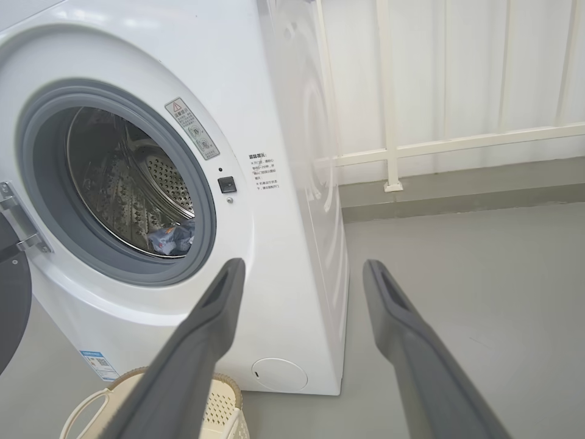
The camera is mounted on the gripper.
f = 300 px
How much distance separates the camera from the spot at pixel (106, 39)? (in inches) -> 13.2
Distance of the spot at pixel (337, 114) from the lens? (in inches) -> 43.6
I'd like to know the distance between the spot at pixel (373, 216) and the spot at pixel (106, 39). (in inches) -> 39.2
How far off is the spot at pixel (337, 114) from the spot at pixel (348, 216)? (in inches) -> 15.2
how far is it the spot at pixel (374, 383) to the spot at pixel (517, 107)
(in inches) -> 41.0
